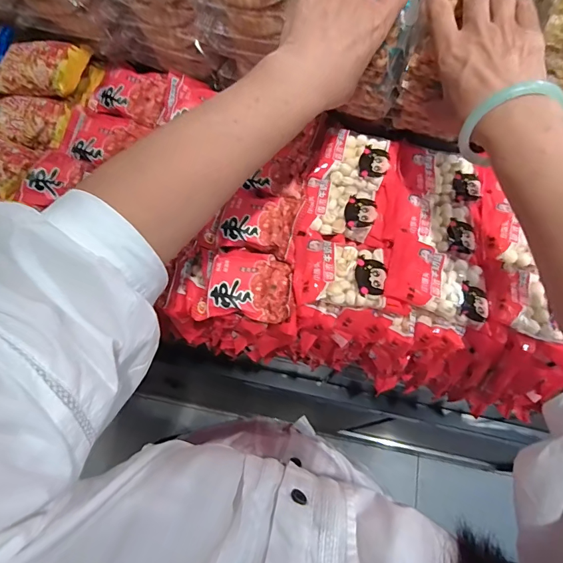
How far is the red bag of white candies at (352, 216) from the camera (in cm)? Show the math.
Edges: (299, 212), (395, 227)
Physical size ≈ 10.5 cm
Size in the image = √((395 - 299)² + (227 - 212)²) = 97 px
Focal length ≈ 410 px
Depth = focal length × physical size / size in the image = 410 × 10.5 / 97 = 44.4 cm
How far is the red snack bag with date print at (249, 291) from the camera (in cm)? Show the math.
Edges: (206, 289), (292, 288)
Physical size ≈ 8.3 cm
Size in the image = √((292 - 206)² + (289 - 288)²) = 86 px
Depth = focal length × physical size / size in the image = 410 × 8.3 / 86 = 39.6 cm
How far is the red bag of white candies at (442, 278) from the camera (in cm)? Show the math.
Edges: (388, 262), (487, 304)
Physical size ≈ 10.4 cm
Size in the image = √((487 - 388)² + (304 - 262)²) = 108 px
Depth = focal length × physical size / size in the image = 410 × 10.4 / 108 = 39.5 cm
